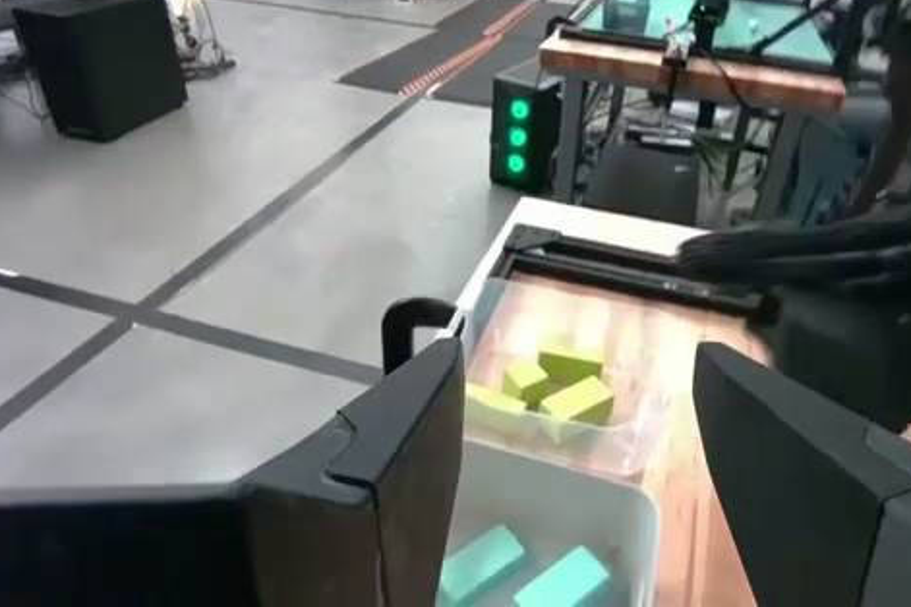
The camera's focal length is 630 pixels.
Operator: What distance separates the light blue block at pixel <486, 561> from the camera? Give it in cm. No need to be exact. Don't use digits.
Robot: Forty-three centimetres.
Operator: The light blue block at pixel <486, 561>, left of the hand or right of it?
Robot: Left.
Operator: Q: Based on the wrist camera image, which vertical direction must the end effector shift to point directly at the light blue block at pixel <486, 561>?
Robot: Down.
